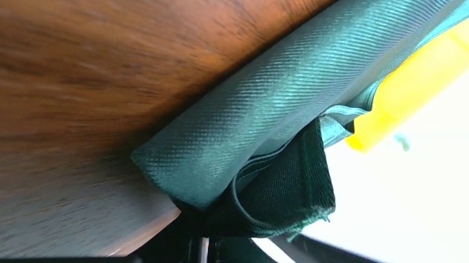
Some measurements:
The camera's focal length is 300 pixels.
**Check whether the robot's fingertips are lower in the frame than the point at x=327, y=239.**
no

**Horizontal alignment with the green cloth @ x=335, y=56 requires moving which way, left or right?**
right

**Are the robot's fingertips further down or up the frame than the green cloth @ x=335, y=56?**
down

